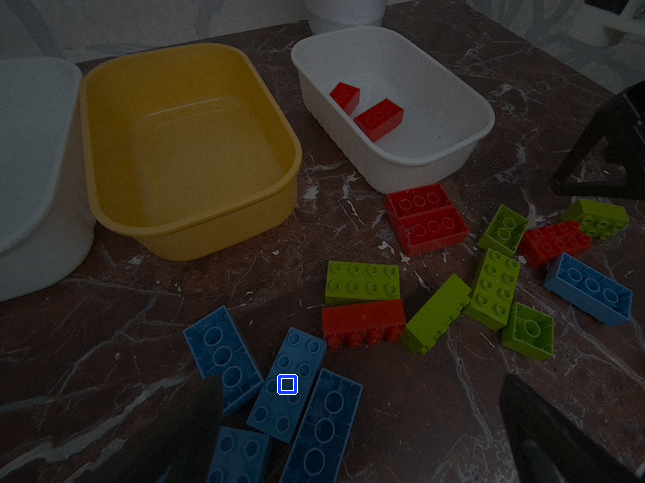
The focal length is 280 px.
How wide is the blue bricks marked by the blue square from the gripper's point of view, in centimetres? 3.2
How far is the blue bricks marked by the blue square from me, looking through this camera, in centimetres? 19.6
